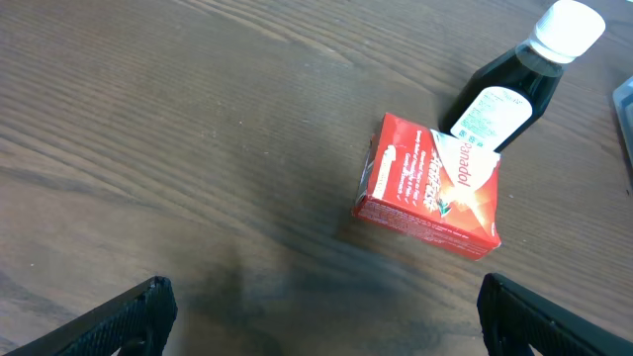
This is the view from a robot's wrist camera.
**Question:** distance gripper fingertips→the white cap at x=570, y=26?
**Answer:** 0.197m

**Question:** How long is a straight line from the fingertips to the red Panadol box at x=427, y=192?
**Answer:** 0.123m

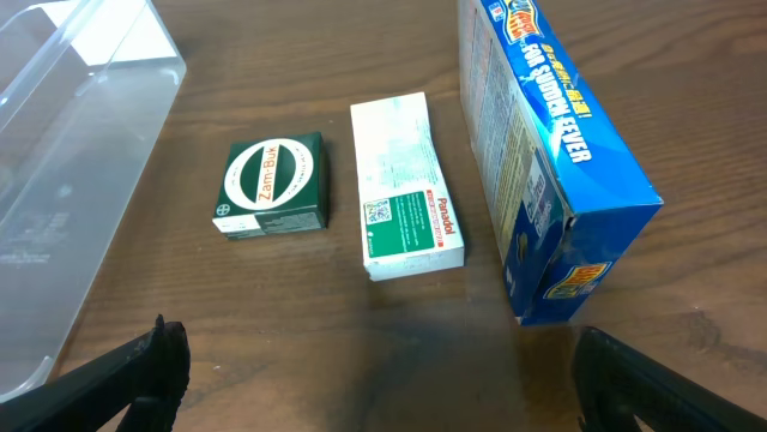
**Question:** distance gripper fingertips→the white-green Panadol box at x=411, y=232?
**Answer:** 0.110m

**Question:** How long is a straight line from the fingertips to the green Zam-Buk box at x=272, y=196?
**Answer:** 0.153m

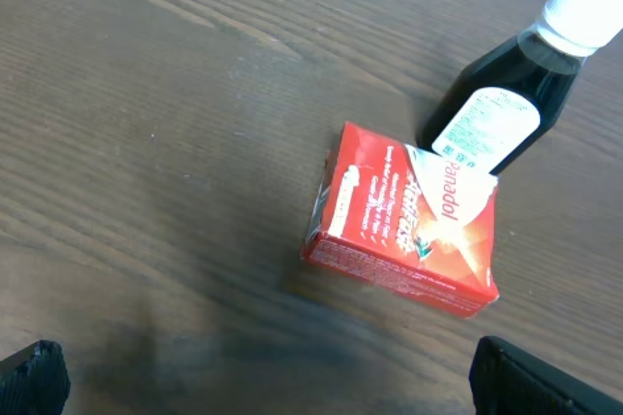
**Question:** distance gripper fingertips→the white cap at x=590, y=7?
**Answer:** 0.197m

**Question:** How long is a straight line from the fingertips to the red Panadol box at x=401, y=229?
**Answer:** 0.122m

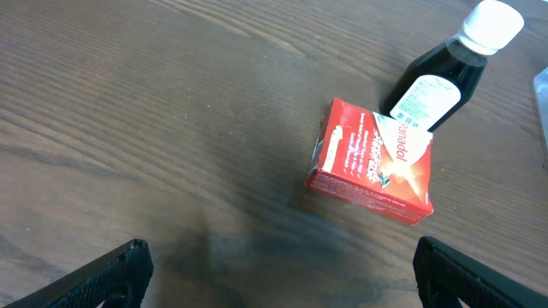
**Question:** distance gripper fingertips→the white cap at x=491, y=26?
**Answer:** 0.195m

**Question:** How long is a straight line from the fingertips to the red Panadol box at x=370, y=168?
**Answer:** 0.122m

